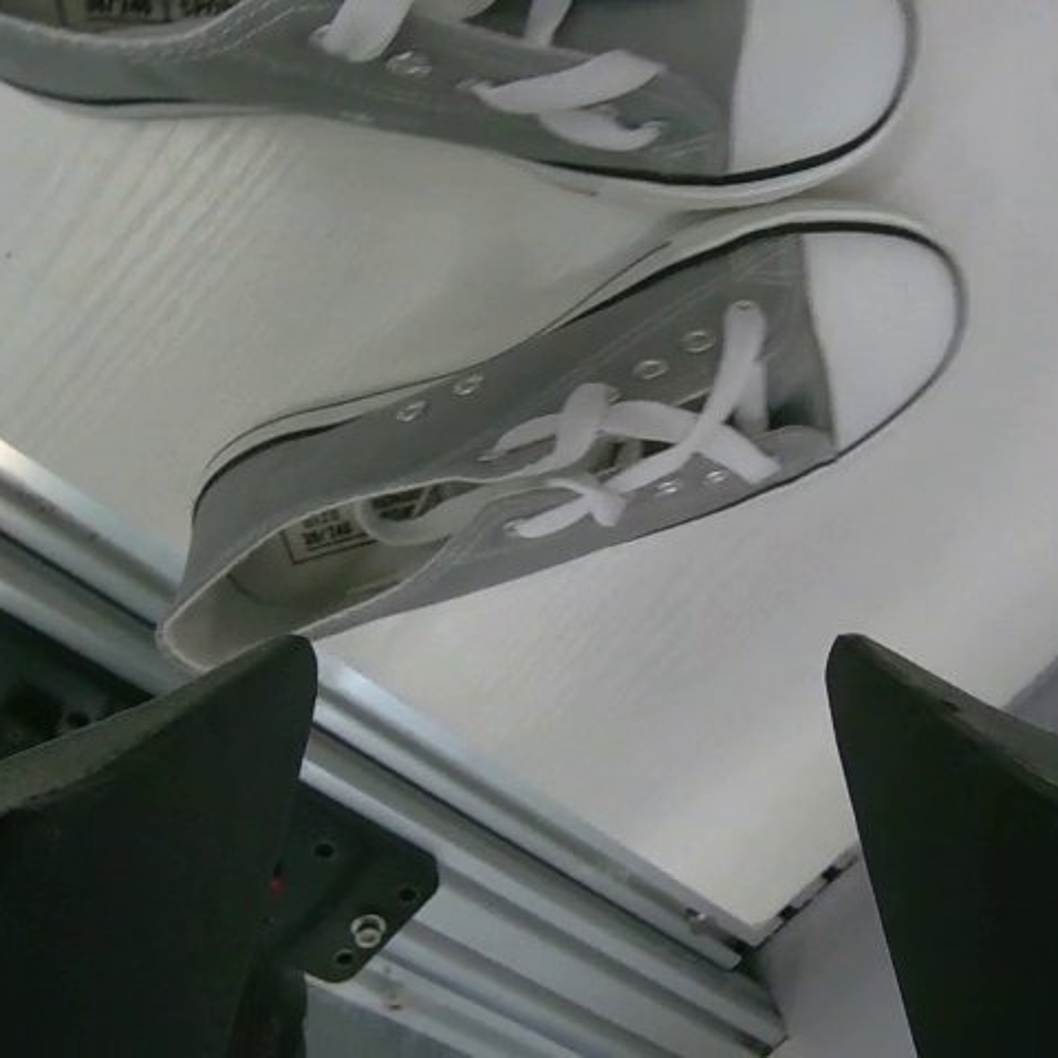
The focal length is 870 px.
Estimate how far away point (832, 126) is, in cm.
24.6
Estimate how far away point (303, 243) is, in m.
0.26
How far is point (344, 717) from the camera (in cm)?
32.5
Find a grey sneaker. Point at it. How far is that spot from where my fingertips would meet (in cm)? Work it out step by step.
Where the fingertips would meet: at (569, 653), depth ≈ 14.9 cm
Grey sneaker: at (783, 329), depth ≈ 25.5 cm
Ahead = object depth − fingertip depth = 25.5 − 14.9 = 10.6 cm
Right of the fingertips ≈ 6.1 cm
Down from the fingertips ≈ -8.1 cm
Total distance = √(ahead² + right² + down²) = √(10.6² + 6.1² + (-8.1)²) = 14.7 cm
